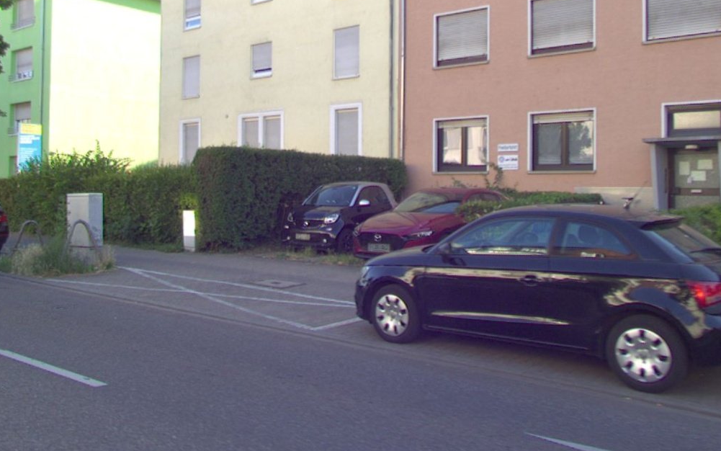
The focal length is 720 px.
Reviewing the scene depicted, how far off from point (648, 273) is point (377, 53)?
1707 cm

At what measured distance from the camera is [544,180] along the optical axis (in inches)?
743

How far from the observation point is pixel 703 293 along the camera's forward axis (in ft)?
18.7

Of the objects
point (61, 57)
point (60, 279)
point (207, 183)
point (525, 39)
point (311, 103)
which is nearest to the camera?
point (60, 279)

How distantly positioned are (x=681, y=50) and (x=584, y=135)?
117 inches

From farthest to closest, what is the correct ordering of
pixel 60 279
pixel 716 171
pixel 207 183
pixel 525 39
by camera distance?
pixel 525 39 > pixel 716 171 > pixel 207 183 > pixel 60 279

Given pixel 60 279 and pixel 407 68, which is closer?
pixel 60 279

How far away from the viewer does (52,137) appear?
1345 inches

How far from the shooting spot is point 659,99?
675 inches

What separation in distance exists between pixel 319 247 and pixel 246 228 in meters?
1.87

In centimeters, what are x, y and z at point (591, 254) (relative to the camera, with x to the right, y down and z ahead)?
(190, 22, 615)

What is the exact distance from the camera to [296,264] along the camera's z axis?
45.1ft

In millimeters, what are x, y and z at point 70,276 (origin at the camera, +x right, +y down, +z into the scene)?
(-5036, 859, 12211)

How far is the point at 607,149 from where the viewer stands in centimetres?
1792

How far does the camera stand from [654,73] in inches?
675

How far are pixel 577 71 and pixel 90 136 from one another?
26.2m

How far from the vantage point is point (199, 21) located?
89.0ft

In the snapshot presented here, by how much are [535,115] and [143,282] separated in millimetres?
11684

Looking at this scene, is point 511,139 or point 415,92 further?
point 415,92

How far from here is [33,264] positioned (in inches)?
507

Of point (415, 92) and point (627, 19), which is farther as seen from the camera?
point (415, 92)

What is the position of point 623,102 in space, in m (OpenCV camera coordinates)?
(6.28, -2.89, 17.62)

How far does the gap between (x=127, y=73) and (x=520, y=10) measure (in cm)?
2496
